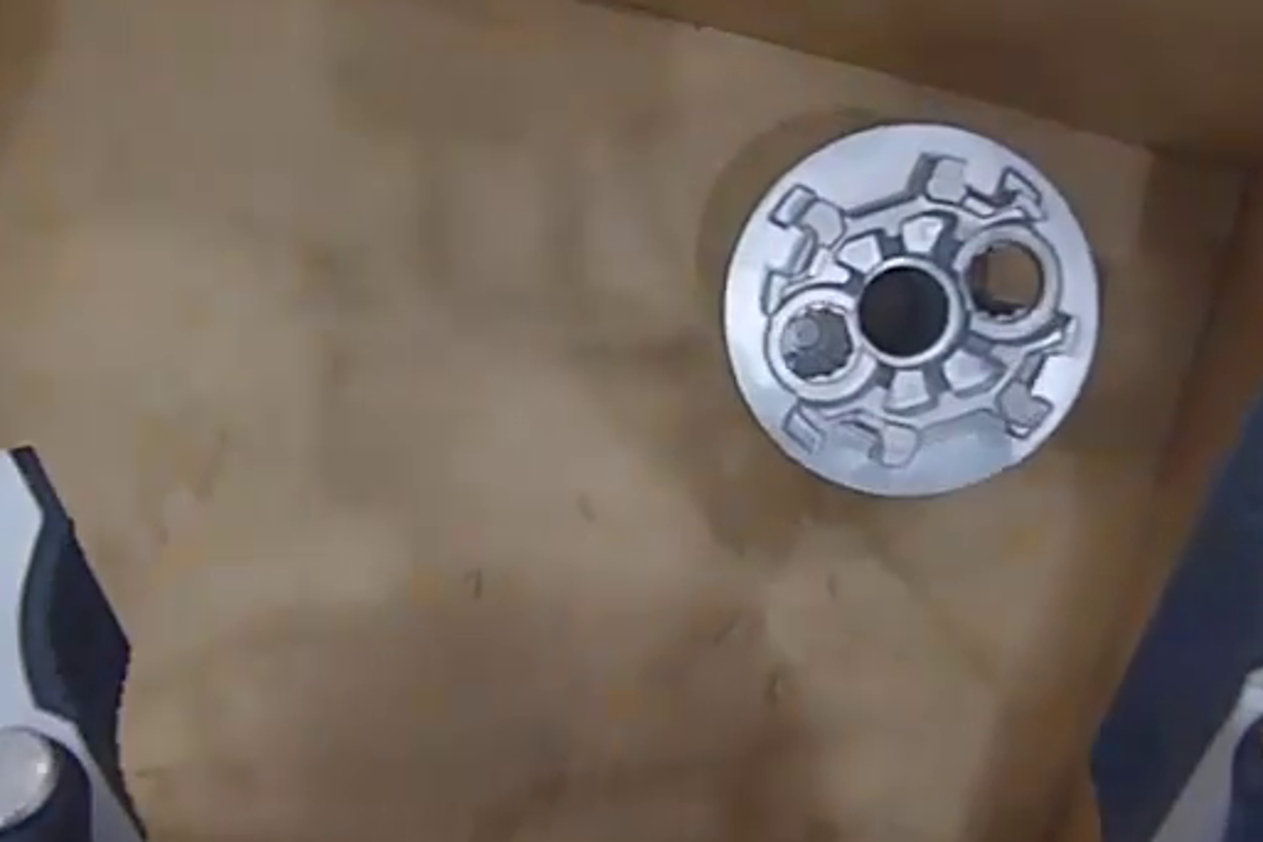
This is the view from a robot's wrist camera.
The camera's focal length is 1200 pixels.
how wide would u say the metal hub at column 907, row 289 is
Options: 5.8cm | 12.1cm | 25.2cm
5.8cm
What's the z-distance of the metal hub at column 907, row 289 from the camera?
Options: 9.9cm | 18.9cm
18.9cm
